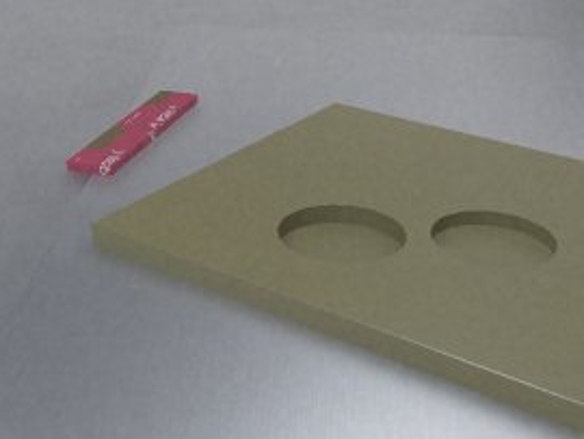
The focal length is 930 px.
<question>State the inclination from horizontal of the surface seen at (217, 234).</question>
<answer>0°</answer>
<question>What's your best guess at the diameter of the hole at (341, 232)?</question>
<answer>5.4 centimeters</answer>
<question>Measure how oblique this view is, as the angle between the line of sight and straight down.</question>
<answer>64°</answer>
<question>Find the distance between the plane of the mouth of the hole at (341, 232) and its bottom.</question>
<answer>0.9 centimeters</answer>
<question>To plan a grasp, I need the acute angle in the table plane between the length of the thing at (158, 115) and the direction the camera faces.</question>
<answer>15°</answer>
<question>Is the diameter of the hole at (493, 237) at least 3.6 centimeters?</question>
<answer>yes</answer>
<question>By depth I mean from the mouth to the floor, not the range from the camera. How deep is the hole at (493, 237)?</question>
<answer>0.7 centimeters</answer>
